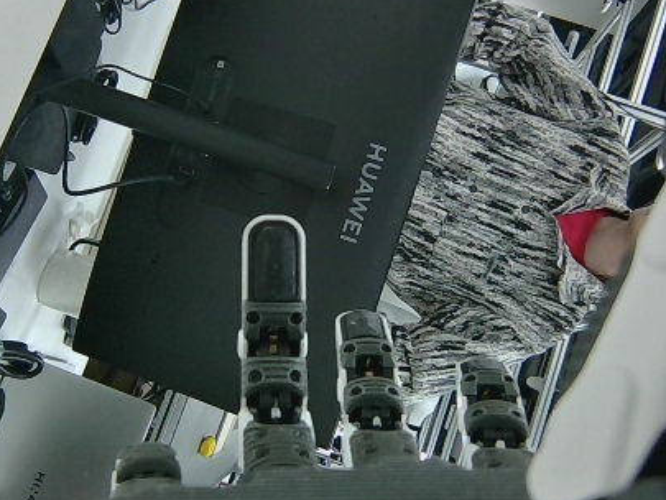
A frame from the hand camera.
**From the camera, how far is point column 385, row 398 (millimeters)? Leave out the unit.**
214

**From the camera, how far is point column 13, row 22 (millimeters)? Leave out the unit.**
577

**From the camera, how far is point column 663, row 257 (millimeters)? Leave out the unit.**
93

